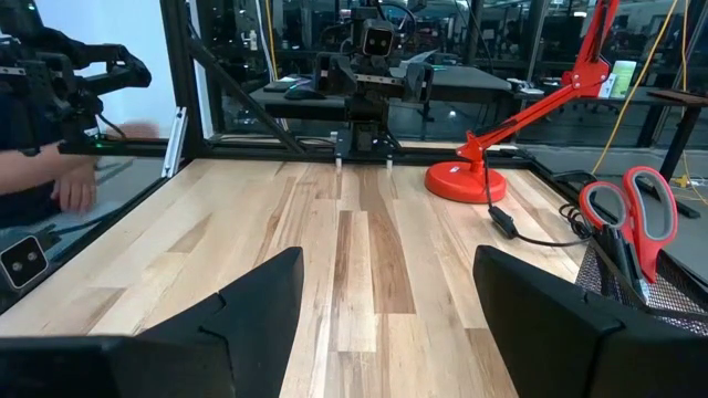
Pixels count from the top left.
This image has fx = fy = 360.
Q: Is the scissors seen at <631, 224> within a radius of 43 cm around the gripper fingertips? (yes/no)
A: Yes
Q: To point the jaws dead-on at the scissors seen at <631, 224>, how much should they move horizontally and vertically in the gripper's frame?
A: 22.8 cm to the right; 7.5 cm down
